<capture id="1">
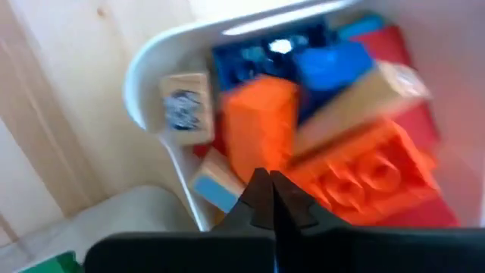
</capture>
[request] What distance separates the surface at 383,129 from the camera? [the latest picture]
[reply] The photo places the surface at 383,129 at a depth of 9.9 cm.
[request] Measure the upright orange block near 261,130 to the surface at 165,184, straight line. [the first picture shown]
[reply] Between the upright orange block near 261,130 and the surface at 165,184, the distance is 9.8 cm.
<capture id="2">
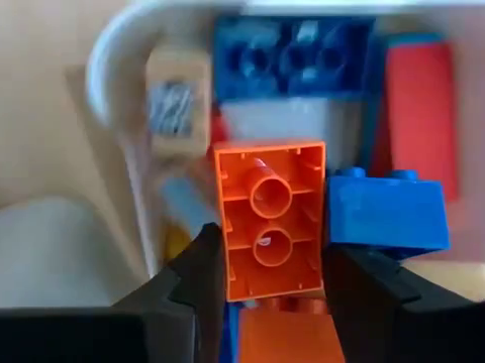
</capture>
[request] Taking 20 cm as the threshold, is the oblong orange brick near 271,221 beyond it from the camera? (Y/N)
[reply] N.
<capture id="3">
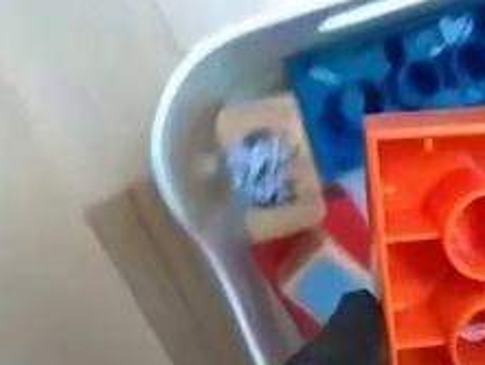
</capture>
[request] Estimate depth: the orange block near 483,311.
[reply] The orange block near 483,311 sits 9.6 cm from the camera.
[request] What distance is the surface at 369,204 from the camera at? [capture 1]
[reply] The camera's distance to the surface at 369,204 comes out to 10.7 cm.
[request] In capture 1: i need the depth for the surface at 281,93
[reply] The distance from the camera to the surface at 281,93 is 11.0 cm.
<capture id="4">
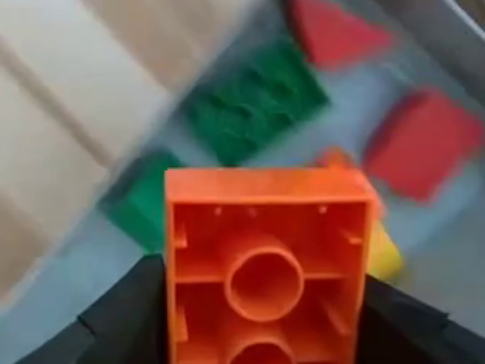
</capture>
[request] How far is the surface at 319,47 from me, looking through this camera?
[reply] The range from the camera to the surface at 319,47 is 19.6 cm.
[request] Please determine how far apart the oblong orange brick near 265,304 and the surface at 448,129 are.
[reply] The 3D distance between the oblong orange brick near 265,304 and the surface at 448,129 comes to 14.9 cm.
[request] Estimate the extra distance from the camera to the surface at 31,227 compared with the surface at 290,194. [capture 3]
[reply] The front-to-back separation from the surface at 290,194 back to the surface at 31,227 is 4.9 cm.
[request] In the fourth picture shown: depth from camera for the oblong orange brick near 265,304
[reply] The depth of the oblong orange brick near 265,304 is 8.7 cm.
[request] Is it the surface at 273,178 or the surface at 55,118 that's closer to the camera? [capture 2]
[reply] Measured from the camera, the closer of the surface at 273,178 and the surface at 55,118 is the surface at 273,178.
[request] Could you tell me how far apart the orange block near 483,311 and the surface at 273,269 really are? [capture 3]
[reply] distance from the orange block near 483,311 to the surface at 273,269 is roughly 7.7 cm
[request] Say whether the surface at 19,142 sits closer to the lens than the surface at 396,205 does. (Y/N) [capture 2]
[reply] N.
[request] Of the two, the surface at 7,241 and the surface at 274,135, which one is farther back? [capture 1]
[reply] Depth comparison of the surface at 7,241 and the surface at 274,135: the farther is the surface at 7,241.
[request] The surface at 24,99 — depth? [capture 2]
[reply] The depth of the surface at 24,99 is 14.6 cm.
